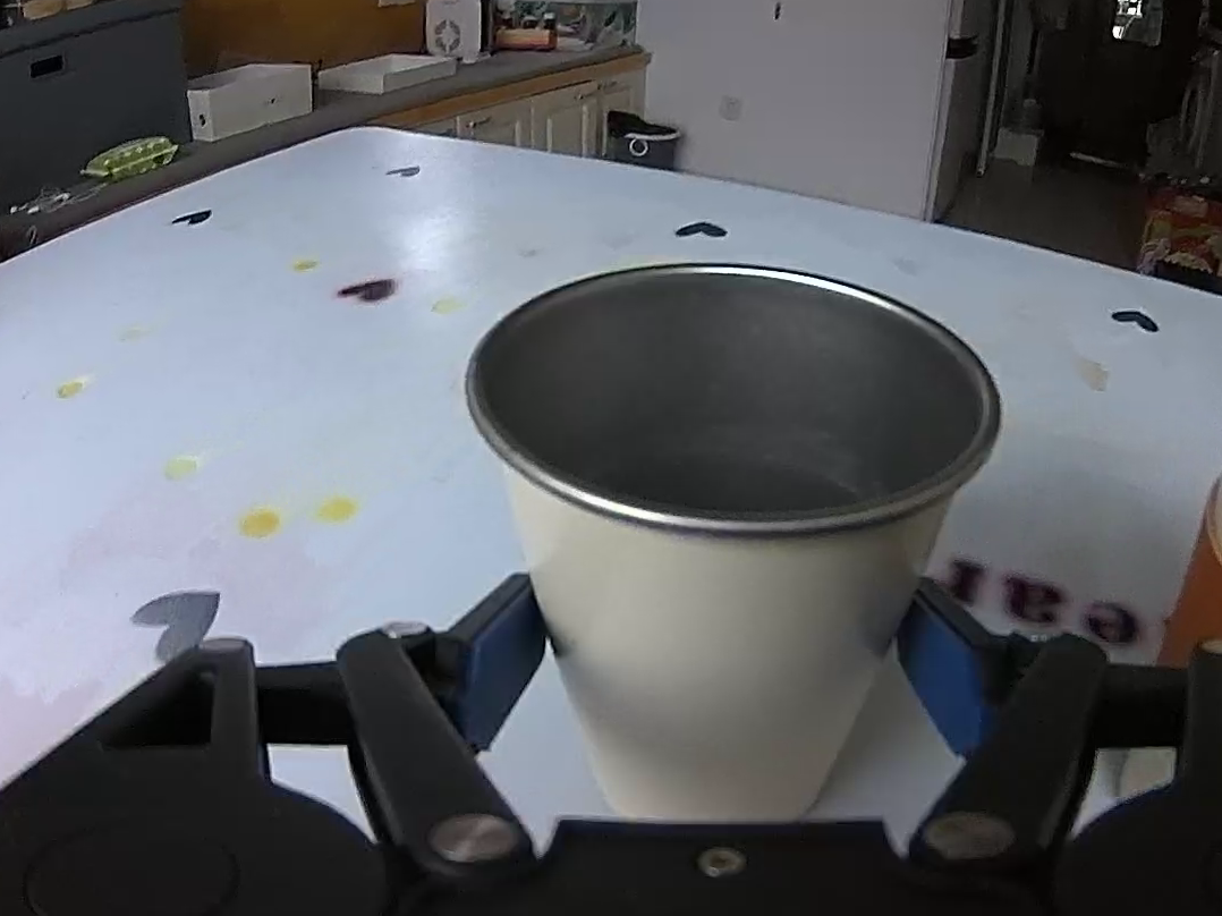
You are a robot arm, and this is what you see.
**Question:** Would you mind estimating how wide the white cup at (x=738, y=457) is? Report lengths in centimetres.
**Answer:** approximately 6.4 centimetres

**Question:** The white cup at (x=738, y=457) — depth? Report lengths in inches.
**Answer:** approximately 5.9 inches

